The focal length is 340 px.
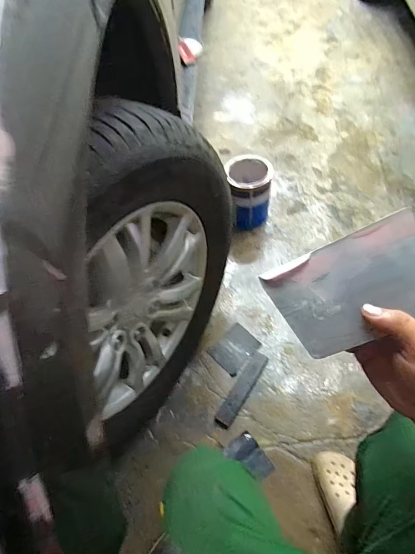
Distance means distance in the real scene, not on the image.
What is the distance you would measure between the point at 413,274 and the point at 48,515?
35.1 centimetres

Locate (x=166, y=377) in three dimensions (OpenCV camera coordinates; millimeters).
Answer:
(-122, 296, 964)

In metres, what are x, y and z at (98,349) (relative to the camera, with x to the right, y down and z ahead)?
(-0.211, 0.141, 0.626)

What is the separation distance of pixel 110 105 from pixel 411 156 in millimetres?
1454

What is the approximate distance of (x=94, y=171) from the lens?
426mm

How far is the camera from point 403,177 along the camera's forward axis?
142.5 centimetres

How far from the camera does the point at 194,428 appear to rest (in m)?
0.91

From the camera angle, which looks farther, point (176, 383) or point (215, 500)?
point (176, 383)

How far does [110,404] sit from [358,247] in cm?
61.8

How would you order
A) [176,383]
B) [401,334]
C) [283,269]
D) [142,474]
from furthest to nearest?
[176,383] → [142,474] → [283,269] → [401,334]

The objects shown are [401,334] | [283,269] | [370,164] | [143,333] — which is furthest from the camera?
[370,164]

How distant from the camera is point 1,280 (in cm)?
17.8

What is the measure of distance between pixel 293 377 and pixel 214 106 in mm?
1519

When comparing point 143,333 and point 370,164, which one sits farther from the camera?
point 370,164

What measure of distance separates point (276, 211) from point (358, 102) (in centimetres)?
88.9

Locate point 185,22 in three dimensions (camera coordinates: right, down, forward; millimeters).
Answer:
(-102, -1111, 1538)

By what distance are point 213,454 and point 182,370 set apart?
35.8cm

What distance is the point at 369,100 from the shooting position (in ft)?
5.92

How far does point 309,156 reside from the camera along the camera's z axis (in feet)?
5.02

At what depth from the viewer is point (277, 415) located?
3.011ft

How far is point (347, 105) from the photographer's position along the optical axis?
173.8 cm

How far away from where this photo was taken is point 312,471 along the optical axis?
0.84 m

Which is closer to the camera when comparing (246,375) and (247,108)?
(246,375)
